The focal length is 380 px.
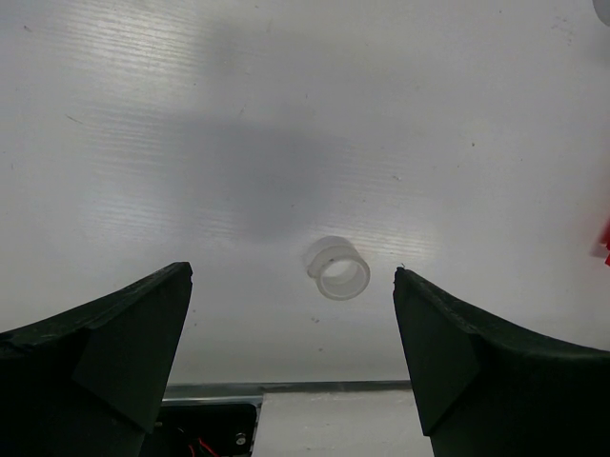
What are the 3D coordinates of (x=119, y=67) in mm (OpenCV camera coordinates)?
(-126, -112, 252)

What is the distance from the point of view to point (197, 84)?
26.7 centimetres

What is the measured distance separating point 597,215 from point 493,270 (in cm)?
13.0

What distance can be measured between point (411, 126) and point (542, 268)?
245 millimetres

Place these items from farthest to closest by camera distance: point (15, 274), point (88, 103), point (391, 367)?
point (391, 367) → point (15, 274) → point (88, 103)

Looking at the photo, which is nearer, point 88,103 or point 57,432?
point 57,432

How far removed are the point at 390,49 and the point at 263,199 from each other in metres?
0.154

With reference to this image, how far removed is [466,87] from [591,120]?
144mm

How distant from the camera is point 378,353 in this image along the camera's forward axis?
41.7 cm

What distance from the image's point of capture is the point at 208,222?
311 millimetres

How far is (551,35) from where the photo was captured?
0.309m

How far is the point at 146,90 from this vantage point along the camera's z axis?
0.857 ft

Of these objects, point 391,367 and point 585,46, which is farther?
point 391,367

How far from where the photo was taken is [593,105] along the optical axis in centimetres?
34.5

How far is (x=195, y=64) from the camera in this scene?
26.1 cm

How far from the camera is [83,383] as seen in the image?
7.8 cm

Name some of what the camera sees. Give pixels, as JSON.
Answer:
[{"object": "small clear tape ring", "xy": [334, 257]}]

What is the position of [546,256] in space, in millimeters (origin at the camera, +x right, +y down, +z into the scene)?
(268, 27, 412)
